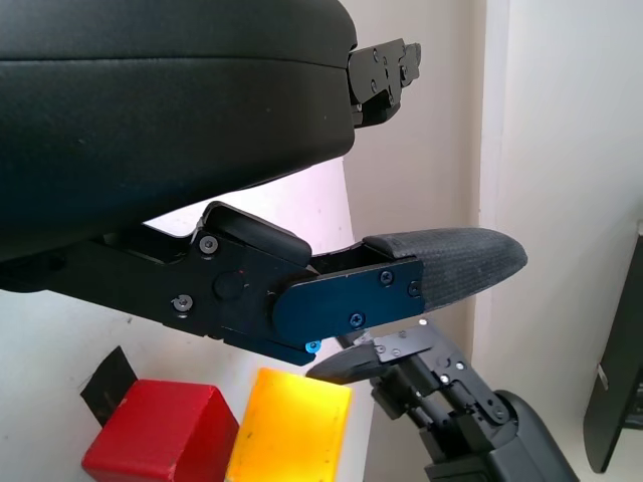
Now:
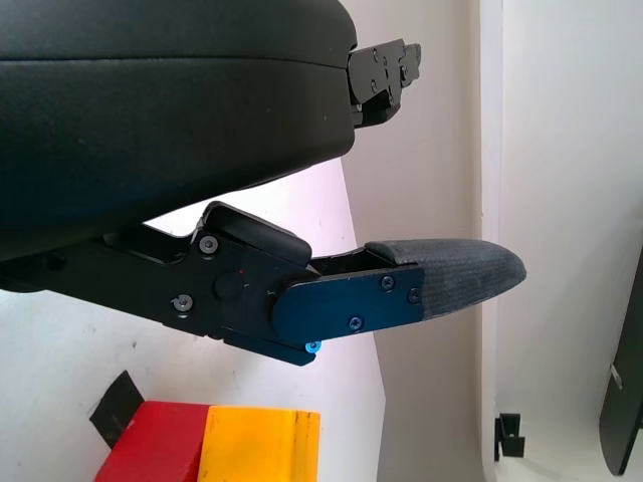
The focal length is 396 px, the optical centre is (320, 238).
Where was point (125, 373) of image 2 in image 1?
[118, 348]
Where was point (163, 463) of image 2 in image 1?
[157, 442]
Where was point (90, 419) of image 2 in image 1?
[81, 394]
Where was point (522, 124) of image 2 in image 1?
[523, 121]
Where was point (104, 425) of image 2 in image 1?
[96, 401]
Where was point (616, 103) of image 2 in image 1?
[617, 104]
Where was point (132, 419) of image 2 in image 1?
[124, 397]
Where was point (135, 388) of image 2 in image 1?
[128, 365]
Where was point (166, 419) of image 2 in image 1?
[160, 397]
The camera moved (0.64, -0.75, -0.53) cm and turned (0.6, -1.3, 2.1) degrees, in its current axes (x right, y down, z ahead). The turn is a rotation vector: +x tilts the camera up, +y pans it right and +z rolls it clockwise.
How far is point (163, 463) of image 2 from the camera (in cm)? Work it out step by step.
Match in image 1: (157, 442)
Lens distortion: small
With the camera's turn undone = (157, 442) rotated by (-0.6, 1.3, -2.1) degrees = (174, 451)
Parallax in y = 451 − 463 = -12 px
Pixels from centre = 451 − 238 = 213 px
Depth = (focal length × move down − pixels from centre × move ahead) / parallax = (396 × (-0.75) − 213 × (-0.53)) / (-12) = (-297 − (-112.89)) / (-12) = -184.11 / (-12) = 15.3 cm
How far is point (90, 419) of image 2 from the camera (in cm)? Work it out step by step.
Match in image 1: (81, 394)
Lens distortion: small
With the camera's turn undone = (81, 394) rotated by (-0.6, 1.3, -2.1) degrees = (98, 405)
Parallax in y = 405 − 419 = -14 px
Pixels from centre = 405 − 238 = 167 px
Depth = (focal length × move down − pixels from centre × move ahead) / parallax = (396 × (-0.75) − 167 × (-0.53)) / (-14) = (-297 − (-88.51)) / (-14) = -208.49 / (-14) = 14.9 cm
